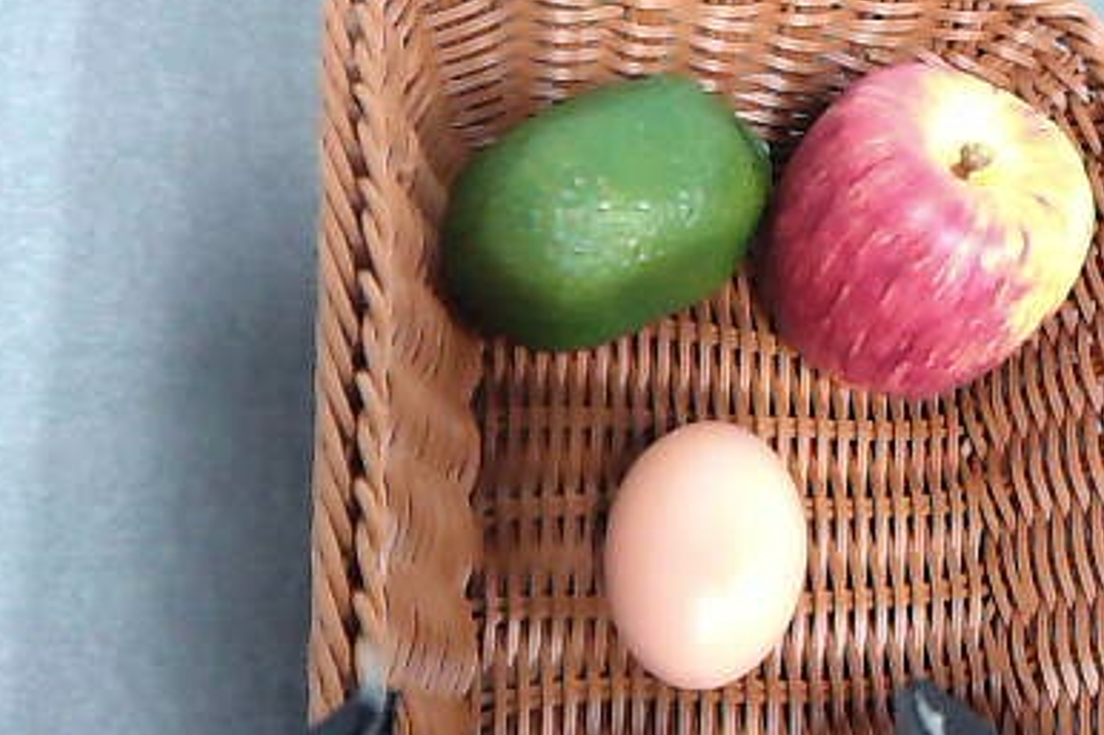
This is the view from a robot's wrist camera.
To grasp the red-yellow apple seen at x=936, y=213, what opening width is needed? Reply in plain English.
Something like 6.8 centimeters.

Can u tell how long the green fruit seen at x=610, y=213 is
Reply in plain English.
Around 7.8 centimeters, longest side.

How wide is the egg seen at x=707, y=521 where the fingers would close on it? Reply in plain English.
That'd be about 4.3 centimeters.

